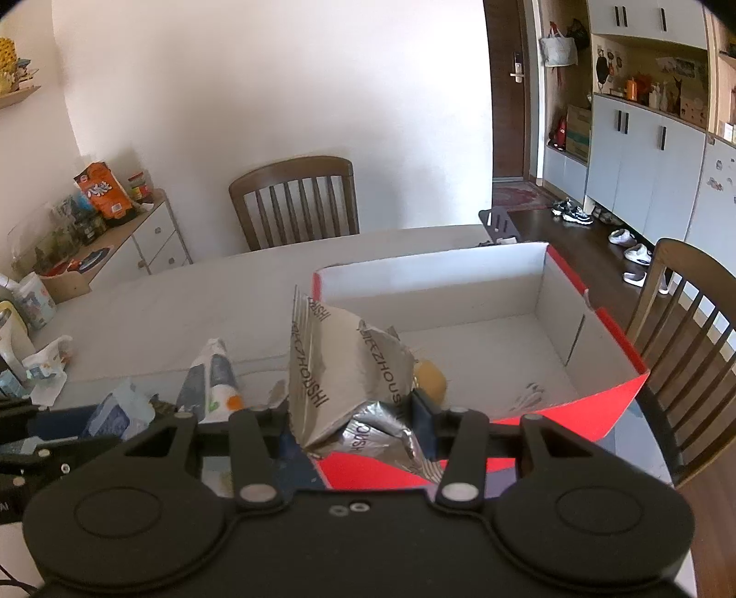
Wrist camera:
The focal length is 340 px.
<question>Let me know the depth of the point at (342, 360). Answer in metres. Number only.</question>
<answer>0.117</answer>
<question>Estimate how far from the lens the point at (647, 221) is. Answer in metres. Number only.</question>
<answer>1.487</answer>
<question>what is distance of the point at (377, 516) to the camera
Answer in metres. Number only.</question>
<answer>0.050</answer>
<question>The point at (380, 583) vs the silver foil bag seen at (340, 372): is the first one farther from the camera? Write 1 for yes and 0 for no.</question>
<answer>0</answer>
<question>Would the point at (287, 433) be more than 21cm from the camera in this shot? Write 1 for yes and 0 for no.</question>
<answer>0</answer>
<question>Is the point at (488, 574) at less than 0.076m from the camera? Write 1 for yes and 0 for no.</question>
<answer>1</answer>
